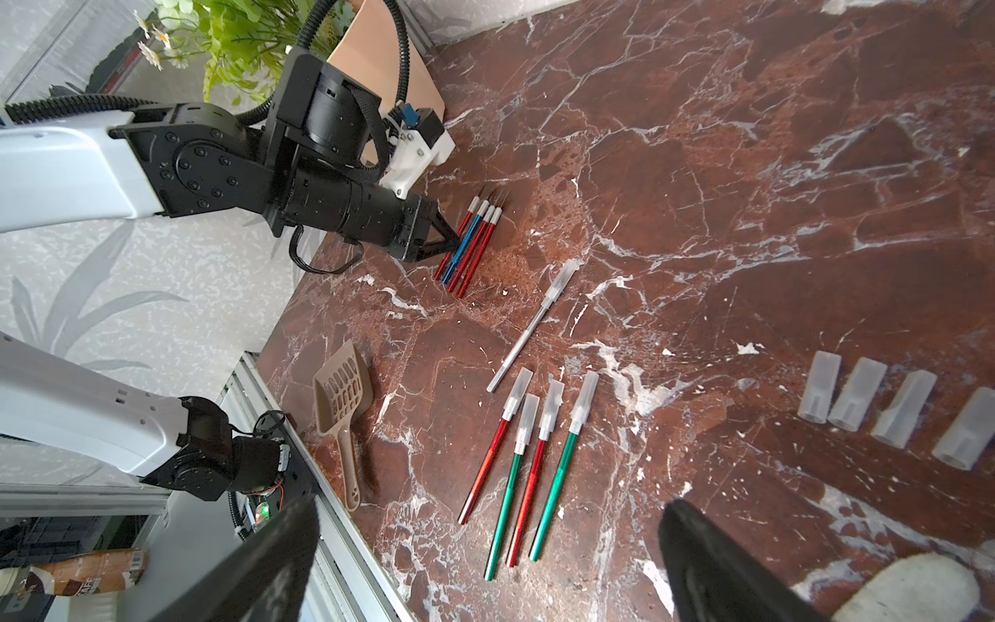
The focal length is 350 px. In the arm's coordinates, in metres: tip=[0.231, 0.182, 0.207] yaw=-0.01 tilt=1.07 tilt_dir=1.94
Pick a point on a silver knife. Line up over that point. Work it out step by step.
Silver knife: pixel (530, 328)
Spot straight below the gripper: (648, 513)
Offset right in the image ~ -0.077 m
Offset up in the image ~ 0.148 m
Image right, in the arm's axes = (cos(yaw), sin(yaw)) = (cos(-0.01), sin(-0.01)) = (1.000, -0.010)
Image up, in the arm's axes = (-sin(yaw), cos(yaw)) = (0.010, 1.000)
Move = offset right * image right + offset up * image up = -0.077 * (1.000, -0.010) + 0.148 * (0.010, 1.000) = (-0.076, 0.149) m
Target = tip + move = (0.231, 0.182) + (-0.076, 0.149) = (0.155, 0.331) m
Length of the move = sqrt((-0.076)**2 + 0.149**2) = 0.167 m
Lined up before the move (within 0.02 m)? 0.167 >= 0.02, so no
